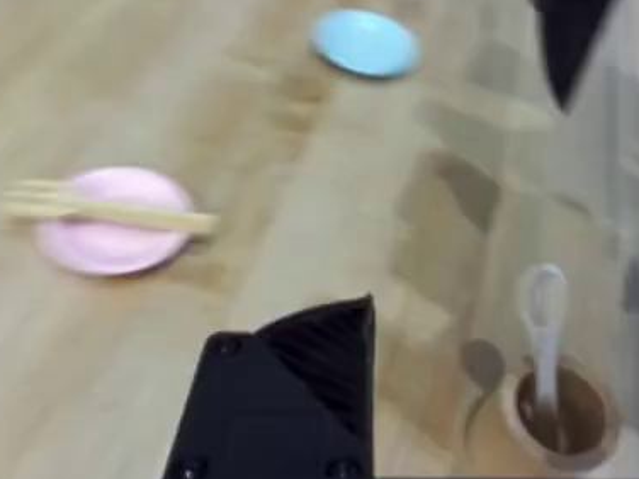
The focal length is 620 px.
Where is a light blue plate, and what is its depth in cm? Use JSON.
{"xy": [362, 41], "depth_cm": 50.8}
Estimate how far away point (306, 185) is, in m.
0.413
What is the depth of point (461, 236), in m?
0.411
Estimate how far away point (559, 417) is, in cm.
30.7
